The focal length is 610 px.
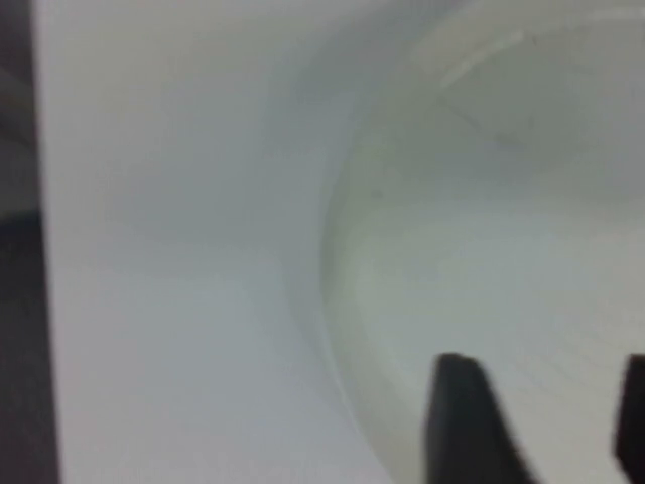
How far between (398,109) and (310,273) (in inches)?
2.46

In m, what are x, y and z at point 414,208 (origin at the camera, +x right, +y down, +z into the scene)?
(0.032, -0.014, 0.202)

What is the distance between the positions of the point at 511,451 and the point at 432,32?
0.165m

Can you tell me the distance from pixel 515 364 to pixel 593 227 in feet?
0.164

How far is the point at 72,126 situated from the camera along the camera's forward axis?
224mm

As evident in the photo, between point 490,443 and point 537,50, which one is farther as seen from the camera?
point 537,50

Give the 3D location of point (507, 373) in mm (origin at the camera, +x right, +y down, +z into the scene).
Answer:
(59, 39, 191)

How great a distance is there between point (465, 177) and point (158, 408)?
0.128m

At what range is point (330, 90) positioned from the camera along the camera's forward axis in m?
0.213

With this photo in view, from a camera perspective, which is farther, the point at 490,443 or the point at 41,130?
the point at 41,130

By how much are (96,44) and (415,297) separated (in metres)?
0.150

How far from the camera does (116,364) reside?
8.19 inches

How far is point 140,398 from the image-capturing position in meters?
0.205

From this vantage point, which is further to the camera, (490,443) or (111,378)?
(111,378)

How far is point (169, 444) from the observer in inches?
7.94

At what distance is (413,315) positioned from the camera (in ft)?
0.648

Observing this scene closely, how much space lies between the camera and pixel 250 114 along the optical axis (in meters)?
0.216

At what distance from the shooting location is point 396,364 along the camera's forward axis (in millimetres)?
195

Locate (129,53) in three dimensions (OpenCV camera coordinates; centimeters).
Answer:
(-7.0, -7.2, 22.6)

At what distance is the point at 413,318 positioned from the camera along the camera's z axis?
197 mm

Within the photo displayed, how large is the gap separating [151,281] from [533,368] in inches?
5.07
